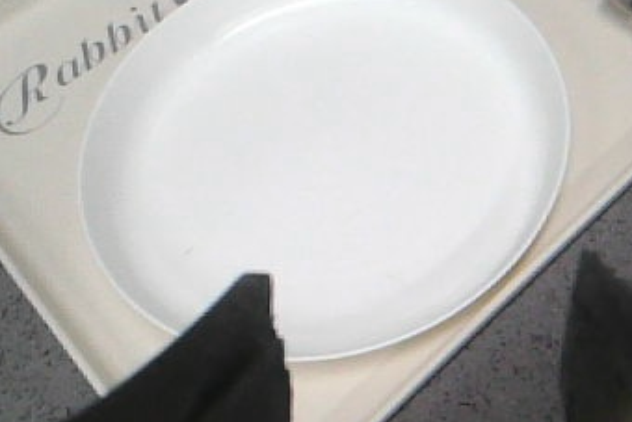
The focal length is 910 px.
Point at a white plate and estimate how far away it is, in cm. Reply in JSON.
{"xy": [339, 125], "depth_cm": 36.4}
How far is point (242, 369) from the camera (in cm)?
9.6
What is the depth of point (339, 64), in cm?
38.2
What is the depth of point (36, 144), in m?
0.377
